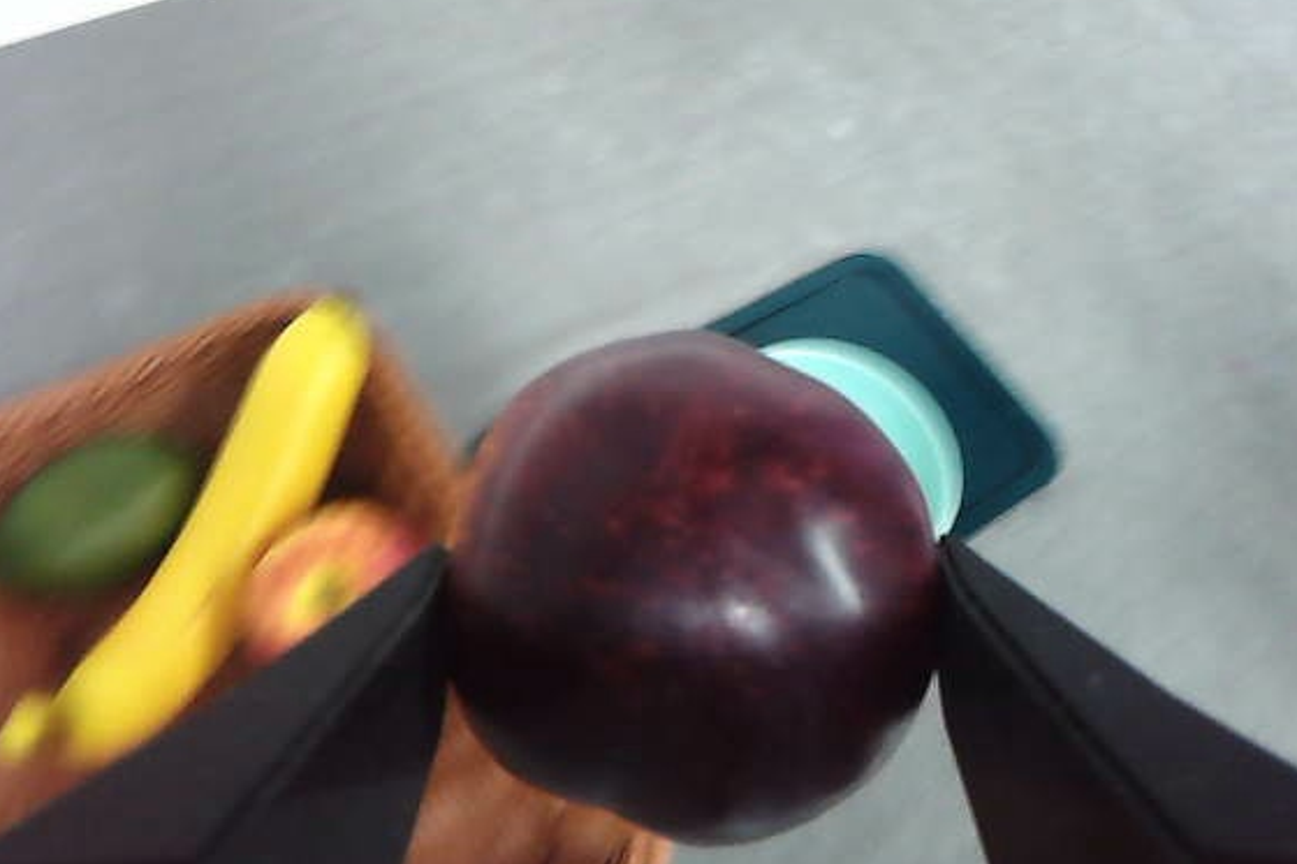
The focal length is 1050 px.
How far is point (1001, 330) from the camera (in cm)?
58.7
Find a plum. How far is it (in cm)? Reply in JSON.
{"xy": [700, 577], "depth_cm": 9.9}
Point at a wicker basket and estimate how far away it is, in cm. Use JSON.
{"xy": [112, 399], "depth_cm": 43.1}
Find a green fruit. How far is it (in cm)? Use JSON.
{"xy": [89, 508], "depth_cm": 40.6}
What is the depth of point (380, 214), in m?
0.574
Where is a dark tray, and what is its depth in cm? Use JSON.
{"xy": [980, 422], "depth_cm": 54.9}
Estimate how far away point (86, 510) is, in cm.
40.6
